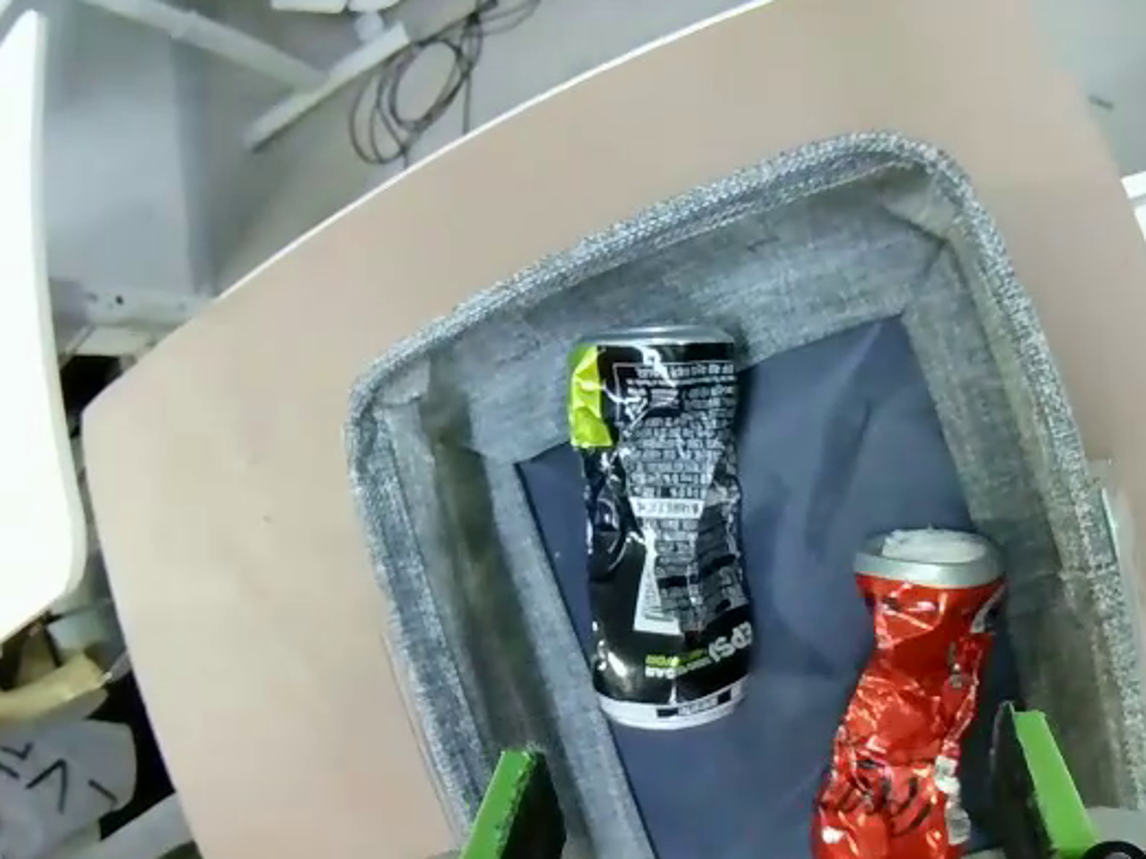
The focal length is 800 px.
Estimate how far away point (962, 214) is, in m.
0.189
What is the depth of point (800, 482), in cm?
28.4
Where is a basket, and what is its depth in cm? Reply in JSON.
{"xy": [398, 506], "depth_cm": 27.5}
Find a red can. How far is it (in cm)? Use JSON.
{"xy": [905, 715], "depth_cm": 24.4}
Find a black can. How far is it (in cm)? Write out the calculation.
Pixel: (661, 528)
Endpoints: (652, 329), (669, 728)
Apparent span = √((669 - 652)² + (728 - 329)²) = 399 px
Actual span ≈ 13.1 cm
Distance = focal length · actual span / apparent span = 800 · 13.1 / 399 = 26.3 cm
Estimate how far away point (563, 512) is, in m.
0.319
